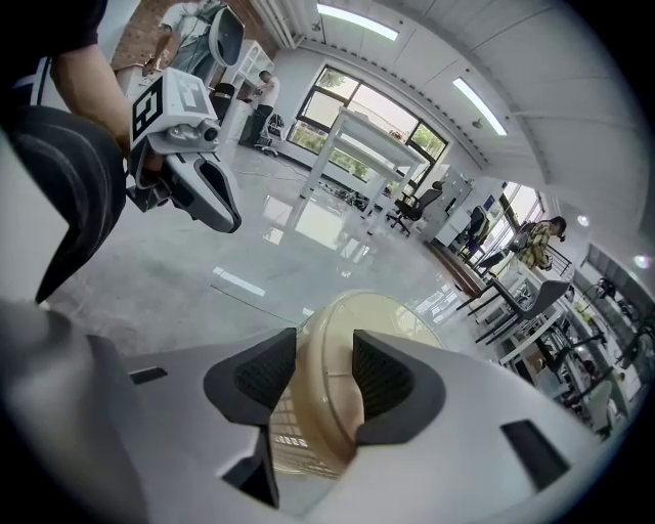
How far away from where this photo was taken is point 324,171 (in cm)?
341.9

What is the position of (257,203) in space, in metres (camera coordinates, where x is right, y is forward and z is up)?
(-0.377, 0.804, 0.297)

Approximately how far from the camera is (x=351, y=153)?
1.19 metres

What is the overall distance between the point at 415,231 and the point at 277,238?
3554 millimetres

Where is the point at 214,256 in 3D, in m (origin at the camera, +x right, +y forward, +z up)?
(-0.328, 0.402, -0.002)

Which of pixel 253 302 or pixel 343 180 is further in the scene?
pixel 343 180

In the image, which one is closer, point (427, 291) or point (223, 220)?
point (223, 220)

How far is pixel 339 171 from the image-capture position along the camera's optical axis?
11.232ft

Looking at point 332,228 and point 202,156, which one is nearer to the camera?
point 202,156

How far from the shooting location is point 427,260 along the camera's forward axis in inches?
79.17

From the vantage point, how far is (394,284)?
848mm

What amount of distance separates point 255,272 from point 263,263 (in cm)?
5.4

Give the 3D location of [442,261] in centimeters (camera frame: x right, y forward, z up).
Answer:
(247.6, 274.4, -12.2)

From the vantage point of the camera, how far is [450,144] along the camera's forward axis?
2.68 metres

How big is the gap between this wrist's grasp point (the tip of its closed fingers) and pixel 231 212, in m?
0.15

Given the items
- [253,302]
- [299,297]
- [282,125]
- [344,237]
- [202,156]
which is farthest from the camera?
[282,125]

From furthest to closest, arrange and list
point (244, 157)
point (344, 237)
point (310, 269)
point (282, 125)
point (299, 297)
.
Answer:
point (282, 125), point (244, 157), point (344, 237), point (310, 269), point (299, 297)

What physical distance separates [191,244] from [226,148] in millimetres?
2083

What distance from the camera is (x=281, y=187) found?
1257 millimetres

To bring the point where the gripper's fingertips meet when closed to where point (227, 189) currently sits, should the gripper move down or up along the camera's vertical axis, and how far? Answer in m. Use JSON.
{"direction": "up", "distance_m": 0.133}

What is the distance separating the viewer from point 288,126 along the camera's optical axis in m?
2.86

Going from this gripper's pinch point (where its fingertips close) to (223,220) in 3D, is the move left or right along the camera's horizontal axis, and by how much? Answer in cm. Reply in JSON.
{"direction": "left", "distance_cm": 10.1}

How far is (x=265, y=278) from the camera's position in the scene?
0.44m

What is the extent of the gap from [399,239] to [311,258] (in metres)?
1.78

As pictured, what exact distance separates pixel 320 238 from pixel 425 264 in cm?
156.2

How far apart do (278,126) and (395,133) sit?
2.34 m

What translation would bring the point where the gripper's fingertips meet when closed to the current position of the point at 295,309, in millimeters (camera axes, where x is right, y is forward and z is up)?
(-74, 304, -97)
